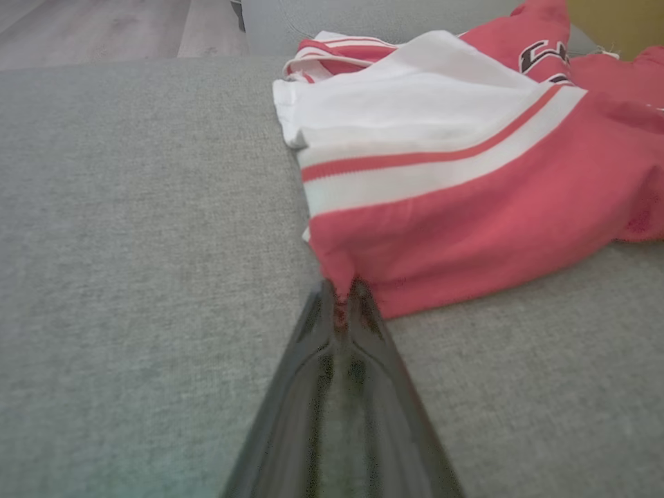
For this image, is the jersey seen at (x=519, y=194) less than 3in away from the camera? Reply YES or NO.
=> NO
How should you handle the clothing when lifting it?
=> Pinch a fold of the fabric firmly and lift it slowly so it doesn't slip or snag.
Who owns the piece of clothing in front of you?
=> I can't tell from the photo who owns it.
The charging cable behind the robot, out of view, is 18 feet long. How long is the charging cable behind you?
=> The charging cable is 18 feet long.
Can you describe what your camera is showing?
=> A red and white garment with stripes lies crumpled on a grey fabric surface, with the gripper's tips at its near corner and a bit of pale wood-look floor in the background.
